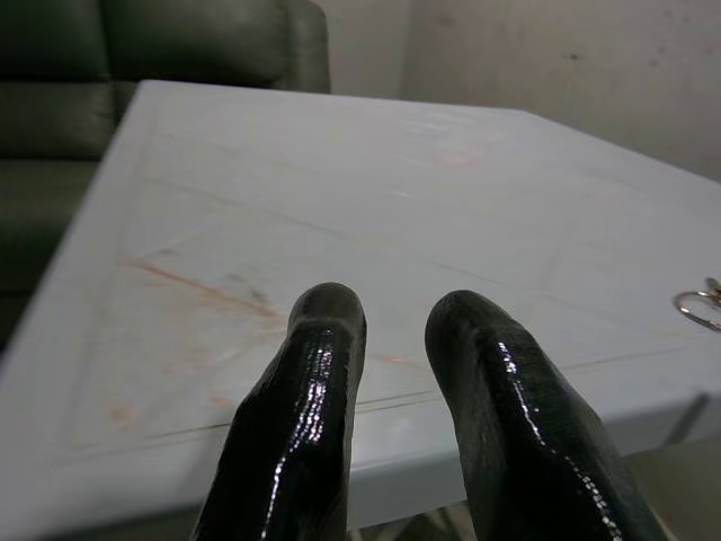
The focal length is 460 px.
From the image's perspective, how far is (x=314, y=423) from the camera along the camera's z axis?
61 mm

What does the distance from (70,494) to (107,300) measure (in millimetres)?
115

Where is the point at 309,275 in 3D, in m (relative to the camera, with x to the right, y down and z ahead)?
(-0.035, 0.003, 0.287)

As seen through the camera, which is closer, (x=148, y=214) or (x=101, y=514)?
(x=101, y=514)

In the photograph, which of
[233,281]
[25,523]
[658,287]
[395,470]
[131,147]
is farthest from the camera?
[131,147]

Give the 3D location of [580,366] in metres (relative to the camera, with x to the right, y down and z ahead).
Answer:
(0.114, 0.051, 0.242)

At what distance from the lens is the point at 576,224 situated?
0.420m

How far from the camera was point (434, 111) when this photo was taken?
823 millimetres

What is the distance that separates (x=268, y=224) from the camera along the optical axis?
343 mm

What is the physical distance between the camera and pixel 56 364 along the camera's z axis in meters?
0.200

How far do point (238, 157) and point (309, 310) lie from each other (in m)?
0.423

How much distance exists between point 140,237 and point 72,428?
0.160 m

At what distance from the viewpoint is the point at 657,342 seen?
0.272 metres

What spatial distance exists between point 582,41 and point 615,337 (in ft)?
3.078

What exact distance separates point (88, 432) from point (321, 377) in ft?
0.496

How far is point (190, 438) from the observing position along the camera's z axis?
0.577 feet

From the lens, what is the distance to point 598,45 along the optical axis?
94.5 centimetres

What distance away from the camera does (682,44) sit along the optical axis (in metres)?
0.825

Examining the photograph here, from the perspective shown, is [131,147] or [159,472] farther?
[131,147]

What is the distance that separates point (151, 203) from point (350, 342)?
0.324 m

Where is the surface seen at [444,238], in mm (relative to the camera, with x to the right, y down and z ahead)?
(62, -25, 360)

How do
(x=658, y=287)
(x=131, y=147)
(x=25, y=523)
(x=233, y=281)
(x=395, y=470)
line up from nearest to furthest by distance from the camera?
(x=25, y=523), (x=395, y=470), (x=233, y=281), (x=658, y=287), (x=131, y=147)

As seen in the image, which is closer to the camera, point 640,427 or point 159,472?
point 159,472
